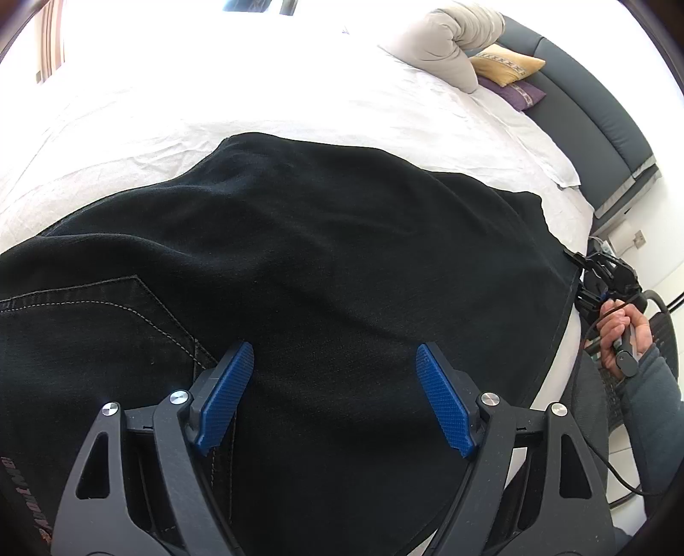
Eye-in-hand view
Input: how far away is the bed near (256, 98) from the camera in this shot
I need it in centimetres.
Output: approximately 24.6 cm
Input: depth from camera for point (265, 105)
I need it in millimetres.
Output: approximately 241 mm
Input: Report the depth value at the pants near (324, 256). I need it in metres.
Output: approximately 0.141 m
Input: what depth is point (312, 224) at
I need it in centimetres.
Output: approximately 14.8 cm
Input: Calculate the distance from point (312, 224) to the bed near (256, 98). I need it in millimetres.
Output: approximately 219 mm
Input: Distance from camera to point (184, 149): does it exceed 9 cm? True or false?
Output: true
